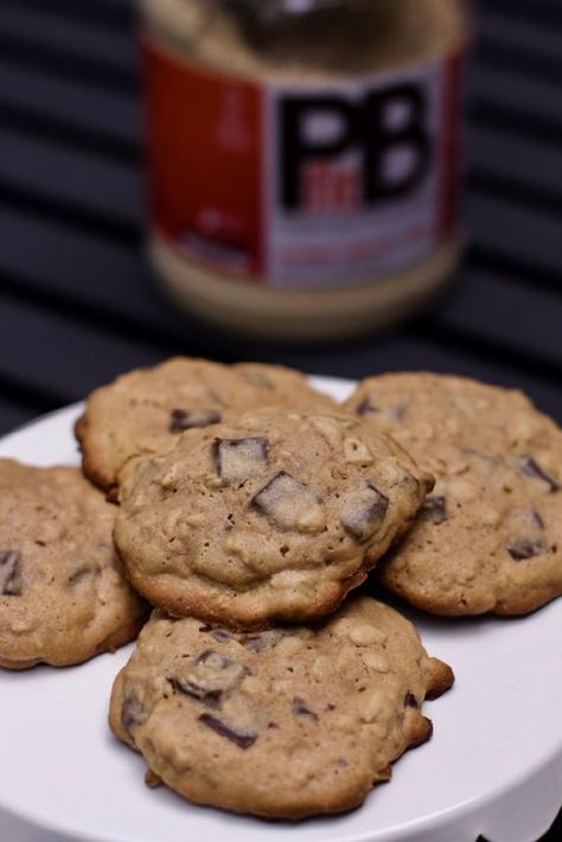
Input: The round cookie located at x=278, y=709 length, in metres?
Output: 0.069 metres
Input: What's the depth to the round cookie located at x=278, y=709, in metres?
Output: 0.410 metres
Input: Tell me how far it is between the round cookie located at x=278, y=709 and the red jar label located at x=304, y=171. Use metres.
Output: 0.281 metres
